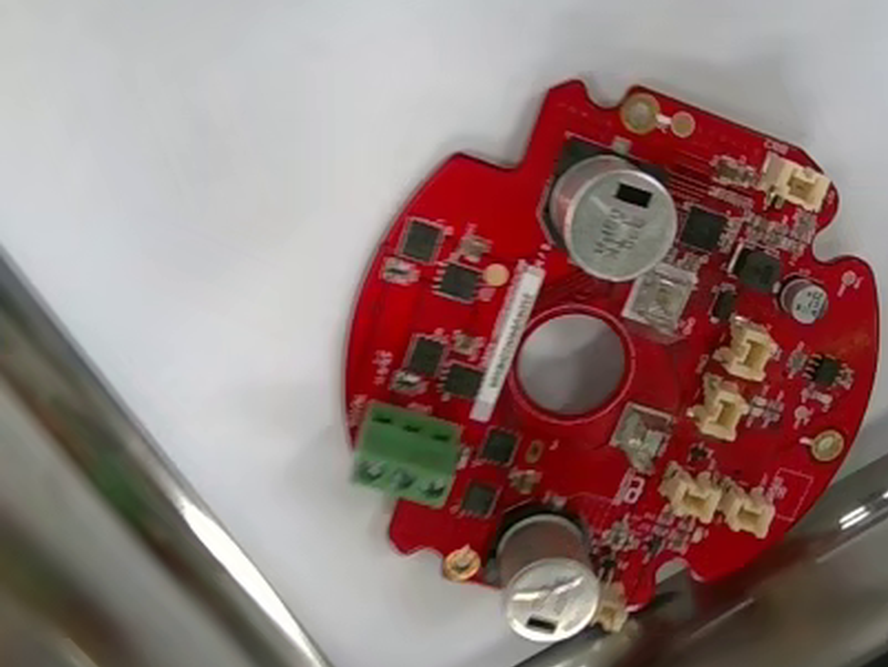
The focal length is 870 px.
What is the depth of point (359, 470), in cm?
14.0
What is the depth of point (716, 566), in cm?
16.1
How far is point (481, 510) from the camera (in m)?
0.153
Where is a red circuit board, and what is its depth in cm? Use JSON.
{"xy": [787, 439], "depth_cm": 15.4}
